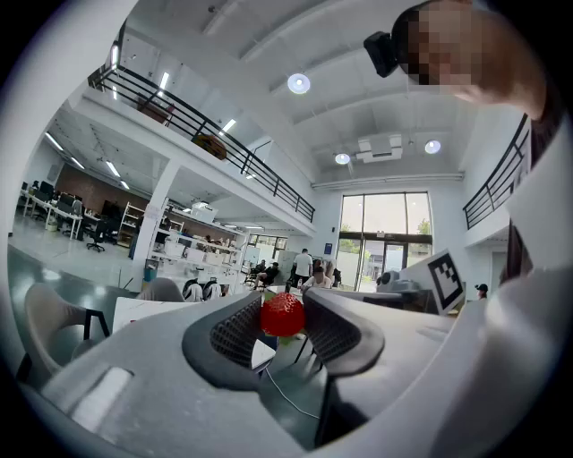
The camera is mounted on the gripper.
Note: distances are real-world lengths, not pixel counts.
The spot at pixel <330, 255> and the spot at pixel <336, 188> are 2.89 metres apart.
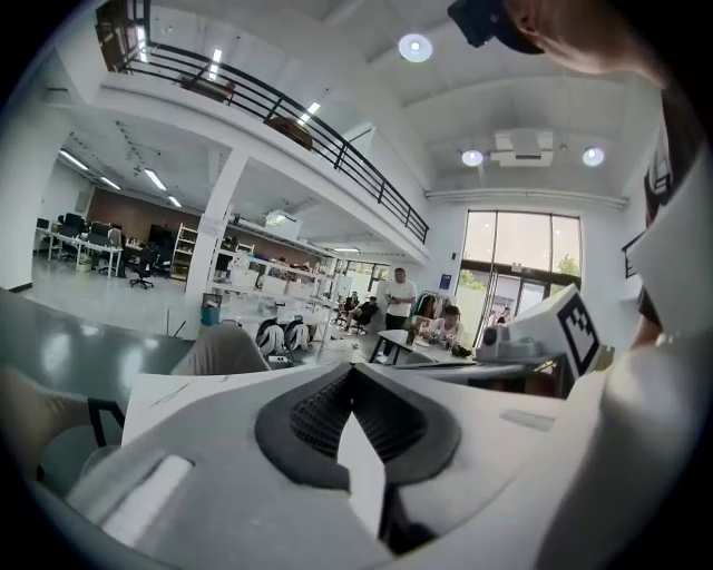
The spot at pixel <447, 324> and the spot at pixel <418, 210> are 4.23 metres apart.
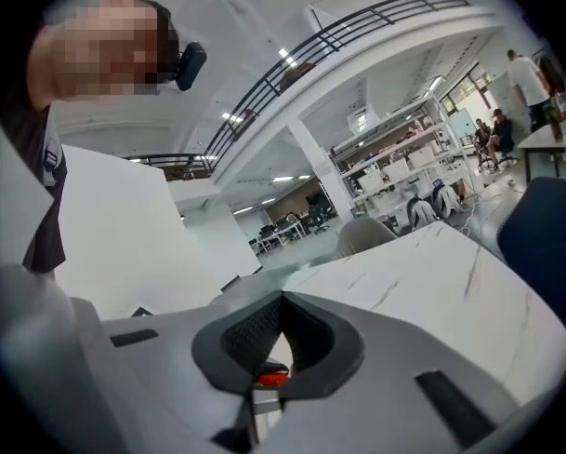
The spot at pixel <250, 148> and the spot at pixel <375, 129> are 2.21 metres apart.
